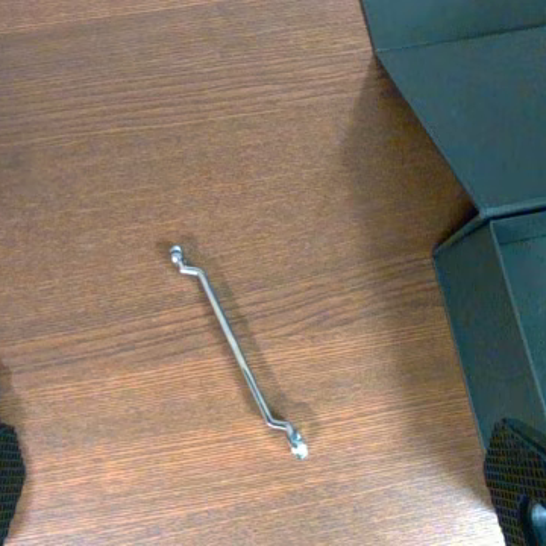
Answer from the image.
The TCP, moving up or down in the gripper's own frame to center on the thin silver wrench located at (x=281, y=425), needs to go 0.154 m down.
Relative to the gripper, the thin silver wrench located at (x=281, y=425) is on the right.
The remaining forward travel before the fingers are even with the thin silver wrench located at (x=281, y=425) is 0.171 m.
